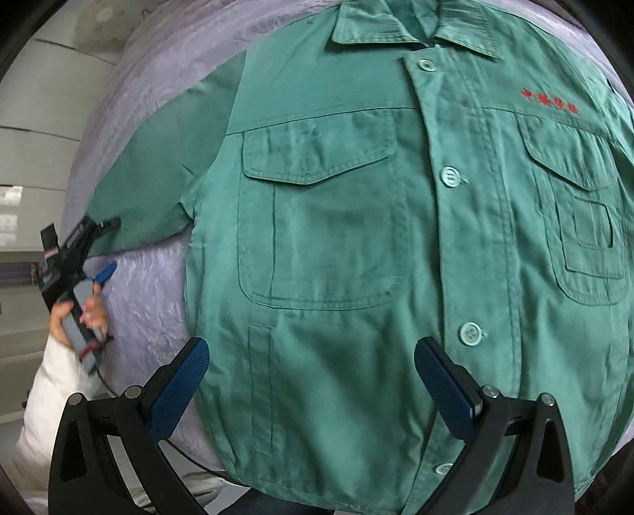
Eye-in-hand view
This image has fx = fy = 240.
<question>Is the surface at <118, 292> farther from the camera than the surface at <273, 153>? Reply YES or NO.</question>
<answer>YES</answer>
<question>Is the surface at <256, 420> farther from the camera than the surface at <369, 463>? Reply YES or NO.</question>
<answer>YES</answer>
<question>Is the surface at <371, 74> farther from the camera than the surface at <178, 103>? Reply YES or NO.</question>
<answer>NO</answer>
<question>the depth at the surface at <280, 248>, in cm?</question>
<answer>19.6 cm</answer>
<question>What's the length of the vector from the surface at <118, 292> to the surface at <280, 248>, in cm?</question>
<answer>28.2 cm</answer>
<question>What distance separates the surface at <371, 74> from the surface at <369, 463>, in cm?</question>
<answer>33.9 cm</answer>
